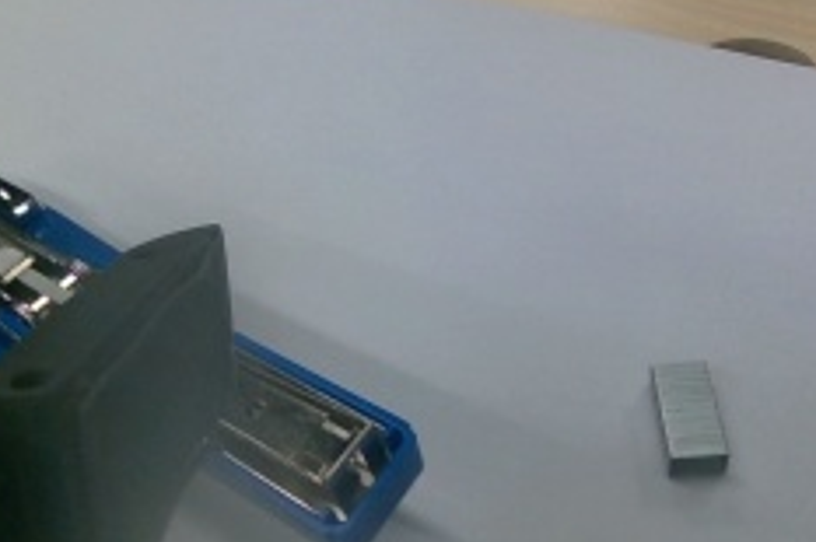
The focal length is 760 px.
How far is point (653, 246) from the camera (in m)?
0.212
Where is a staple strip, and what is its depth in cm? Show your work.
Pixel: (688, 414)
Edges: (679, 364), (701, 474)
Apparent size = √((701 - 679)² + (474 - 364)²) = 112 px
Physical size ≈ 2.5 cm
Distance from the camera = focal length · physical size / apparent size = 760 · 2.5 / 112 = 17.0 cm
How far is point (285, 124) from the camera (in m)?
0.278
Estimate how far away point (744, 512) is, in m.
0.157
